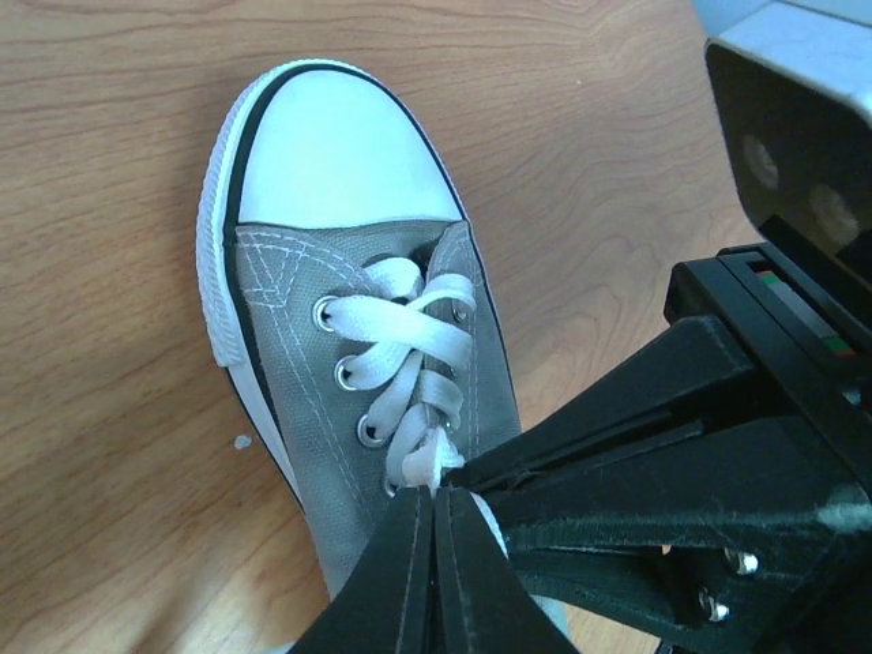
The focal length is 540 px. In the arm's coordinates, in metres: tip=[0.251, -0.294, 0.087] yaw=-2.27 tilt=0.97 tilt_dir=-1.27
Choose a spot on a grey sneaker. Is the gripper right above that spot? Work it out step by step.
Grey sneaker: pixel (349, 309)
Where the gripper would land: (316, 520)
Offset right in the picture ≈ -0.003 m
Offset up in the picture ≈ 0.050 m
Picture right, in the arm's axes = (cos(yaw), sin(yaw)) = (cos(-2.27), sin(-2.27)) = (-0.644, -0.765)
Picture up, in the arm's axes = (-sin(yaw), cos(yaw)) = (0.765, -0.644)
Move = offset right × picture right + offset up × picture up = -0.003 × (-0.644, -0.765) + 0.050 × (0.765, -0.644) = (0.040, -0.030) m
Goal = tip + move = (0.251, -0.294) + (0.040, -0.030) = (0.291, -0.324) m
Length of the move = √(0.040² + (-0.030)²) = 0.050 m
Lined up (within 0.02 m)? 0.050 ≥ 0.02, so no
